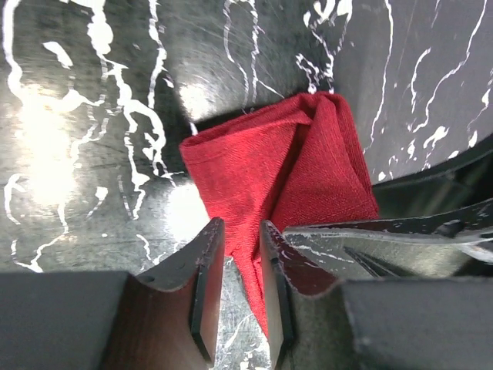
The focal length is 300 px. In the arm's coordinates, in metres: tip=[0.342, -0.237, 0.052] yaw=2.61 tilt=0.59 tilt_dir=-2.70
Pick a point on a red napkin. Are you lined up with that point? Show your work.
Red napkin: at (285, 163)
Where the gripper would land: (234, 214)
Gap right in the picture ≈ 0.029 m
Gap up in the picture ≈ 0.026 m
Picture right, in the arm's axes = (cos(yaw), sin(yaw)) = (cos(2.61), sin(2.61)) = (-0.862, 0.507)
Picture up, in the arm's axes = (-sin(yaw), cos(yaw)) = (-0.507, -0.862)
Move = gap right × picture right + gap up × picture up = 0.029 × (-0.862, 0.507) + 0.026 × (-0.507, -0.862) = (-0.038, -0.008) m
New position = tip + move = (0.342, -0.237) + (-0.038, -0.008) = (0.304, -0.245) m
Distance to move = √((-0.038)² + (-0.008)²) = 0.039 m
Lined up (within 0.02 m)? 0.039 ≥ 0.02, so no
